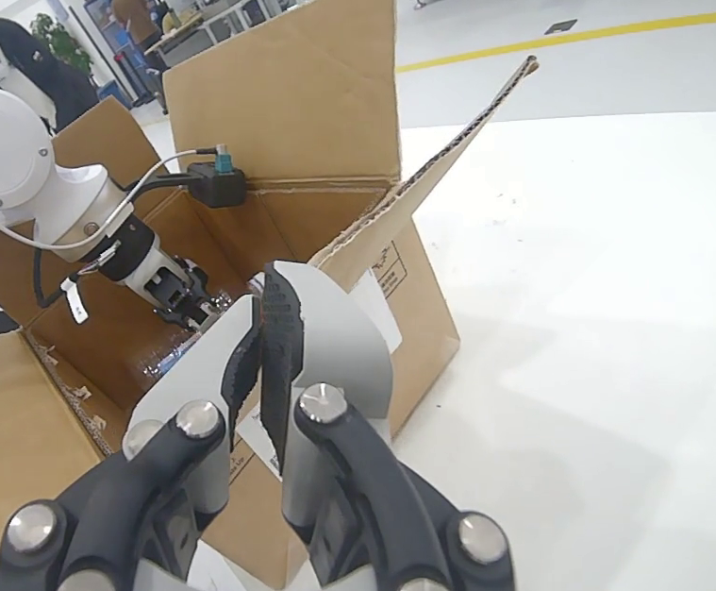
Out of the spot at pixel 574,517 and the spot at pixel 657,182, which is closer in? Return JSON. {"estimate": "spot at pixel 574,517"}
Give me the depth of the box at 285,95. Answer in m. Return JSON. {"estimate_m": 0.305}
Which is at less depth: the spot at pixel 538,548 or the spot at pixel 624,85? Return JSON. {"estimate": "spot at pixel 538,548"}
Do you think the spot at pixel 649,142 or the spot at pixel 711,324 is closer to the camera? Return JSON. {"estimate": "spot at pixel 711,324"}
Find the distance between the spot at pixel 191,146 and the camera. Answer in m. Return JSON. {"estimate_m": 0.403}
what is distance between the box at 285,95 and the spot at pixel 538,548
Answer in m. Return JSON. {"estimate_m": 0.322}
